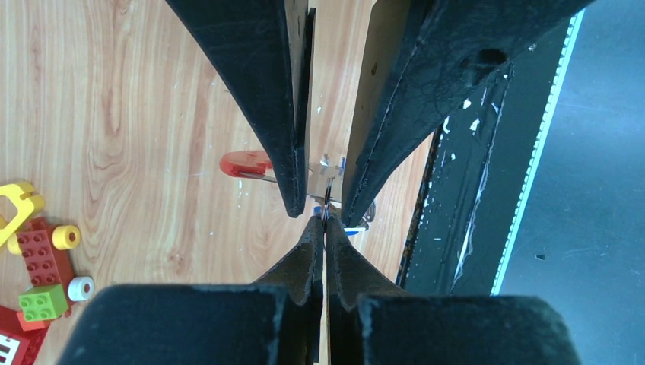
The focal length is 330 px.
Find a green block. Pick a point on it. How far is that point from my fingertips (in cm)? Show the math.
Where the fingertips would meet: at (325, 224), depth ≈ 14.9 cm
Green block: at (43, 299), depth ≈ 34.7 cm
Forward = object depth - fingertip depth = 34.7 - 14.9 = 19.8 cm
Right of the fingertips ≈ -30.2 cm
Down from the fingertips ≈ 10.5 cm
Distance = √(forward² + right² + down²) = √(19.8² + (-30.2)² + 10.5²) = 37.6 cm
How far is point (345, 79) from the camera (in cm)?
36.9
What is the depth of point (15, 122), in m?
0.356
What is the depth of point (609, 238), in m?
0.429
